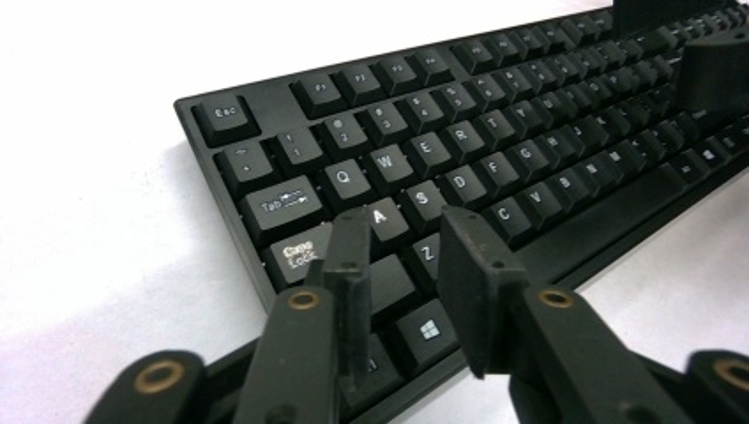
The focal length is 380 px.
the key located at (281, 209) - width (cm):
1.7
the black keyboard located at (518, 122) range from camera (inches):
6.8
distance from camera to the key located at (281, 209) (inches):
4.9
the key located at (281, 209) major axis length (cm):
2.4
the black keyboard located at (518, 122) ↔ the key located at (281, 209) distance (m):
0.114
